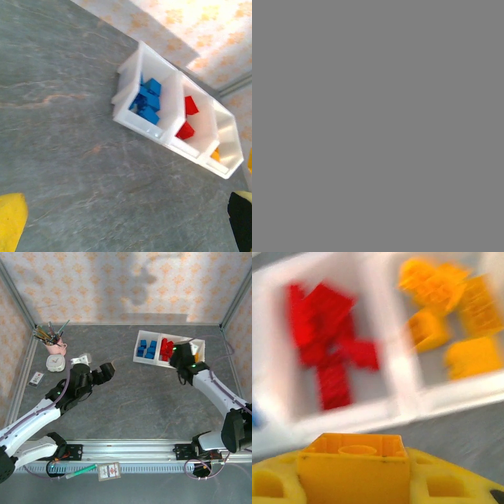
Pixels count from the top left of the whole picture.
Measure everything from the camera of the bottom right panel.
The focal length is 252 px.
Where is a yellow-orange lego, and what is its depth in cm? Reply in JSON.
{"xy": [352, 472], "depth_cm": 6.5}
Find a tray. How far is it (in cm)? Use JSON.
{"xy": [345, 418], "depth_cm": 22.0}
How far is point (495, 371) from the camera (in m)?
0.210
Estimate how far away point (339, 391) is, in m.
0.258
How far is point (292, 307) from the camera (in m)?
0.262
